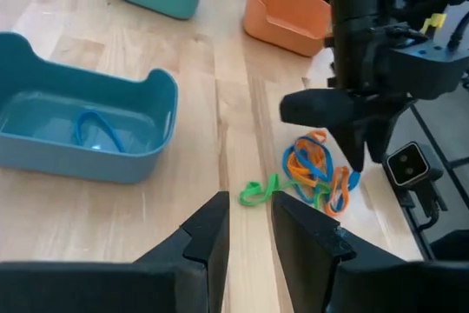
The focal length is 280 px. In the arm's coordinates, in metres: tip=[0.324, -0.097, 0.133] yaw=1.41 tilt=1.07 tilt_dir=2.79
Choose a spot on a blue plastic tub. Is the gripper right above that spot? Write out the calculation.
Blue plastic tub: pixel (49, 116)
Where the gripper would land: (179, 296)
Error right in the picture: about -0.138 m
Error up in the picture: about 0.139 m
Picture right, in the arm's axes = (cos(yaw), sin(yaw)) = (cos(1.41), sin(1.41)) = (0.160, 0.987)
Picture up, in the arm's axes = (-sin(yaw), cos(yaw)) = (-0.987, 0.160)
Move = error right * picture right + error up * picture up = -0.138 * (0.160, 0.987) + 0.139 * (-0.987, 0.160) = (-0.159, -0.114) m
Goal = tip + move = (0.324, -0.097) + (-0.159, -0.114) = (0.165, -0.211) m
Distance to move = sqrt((-0.159)^2 + (-0.114)^2) = 0.196 m
Lined up (within 0.02 m)? 0.196 >= 0.02, so no
